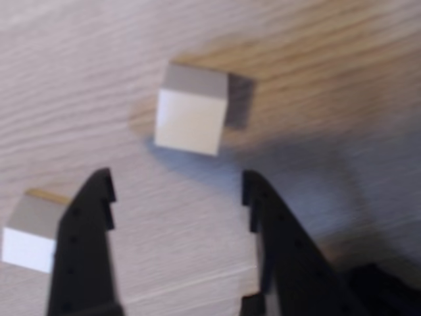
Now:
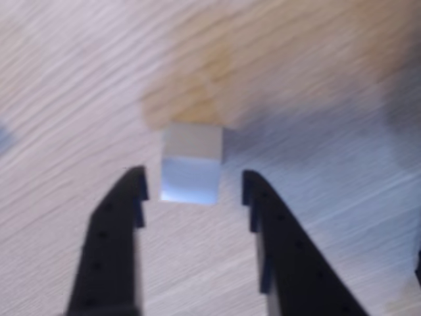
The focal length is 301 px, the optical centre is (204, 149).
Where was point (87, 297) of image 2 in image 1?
on the gripper
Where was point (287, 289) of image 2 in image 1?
on the gripper
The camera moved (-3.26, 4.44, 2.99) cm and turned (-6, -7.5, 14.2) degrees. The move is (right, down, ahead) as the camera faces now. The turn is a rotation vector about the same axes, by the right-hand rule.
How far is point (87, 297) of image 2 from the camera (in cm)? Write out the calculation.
Match in image 1: it moves with the camera, so can't triangulate
Depth by eye ≈ 6.2 cm
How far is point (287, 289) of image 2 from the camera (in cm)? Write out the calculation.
Match in image 1: it moves with the camera, so can't triangulate
Depth by eye ≈ 6.6 cm
